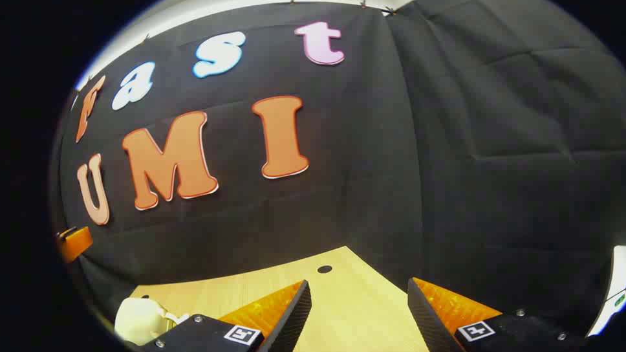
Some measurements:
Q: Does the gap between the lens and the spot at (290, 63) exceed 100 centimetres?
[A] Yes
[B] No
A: B
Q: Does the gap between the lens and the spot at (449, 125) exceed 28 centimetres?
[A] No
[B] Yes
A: B
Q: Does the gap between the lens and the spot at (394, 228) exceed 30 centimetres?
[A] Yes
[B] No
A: A
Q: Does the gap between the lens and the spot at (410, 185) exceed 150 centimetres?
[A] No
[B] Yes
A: A
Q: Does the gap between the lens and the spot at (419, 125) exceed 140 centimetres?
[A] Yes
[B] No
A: B
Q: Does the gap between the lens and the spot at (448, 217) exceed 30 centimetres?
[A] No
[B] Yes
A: B
